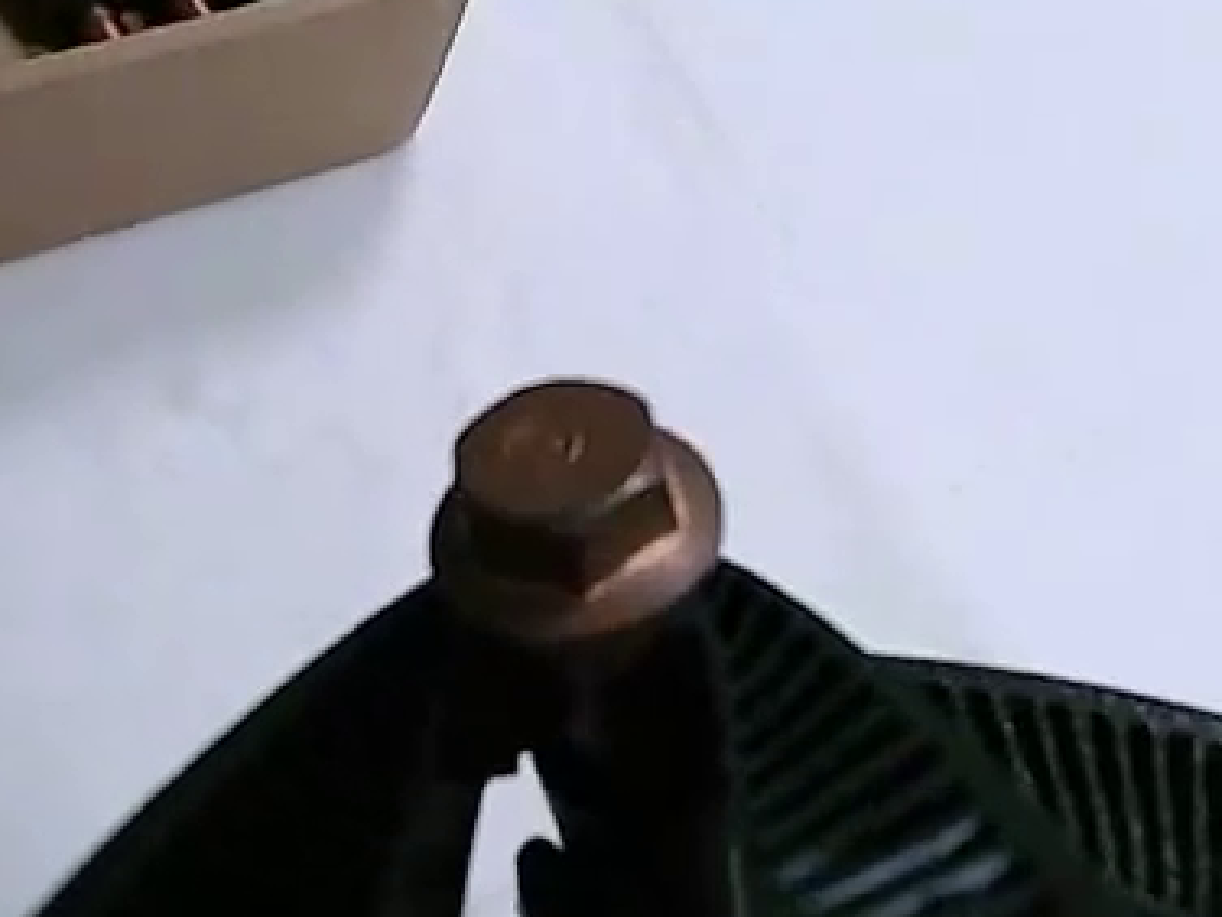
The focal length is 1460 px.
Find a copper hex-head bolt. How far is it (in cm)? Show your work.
Pixel: (580, 512)
Endpoints: (472, 425), (660, 613)
Span in pixels = √((660 - 472)² + (613 - 425)²) = 266 px
Physical span ≈ 2.1 cm
Distance from the camera = focal length · physical span / span in pixels = 1460 · 2.1 / 266 = 11.5 cm
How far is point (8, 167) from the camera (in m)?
0.278
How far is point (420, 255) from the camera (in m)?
0.339
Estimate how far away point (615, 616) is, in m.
0.114
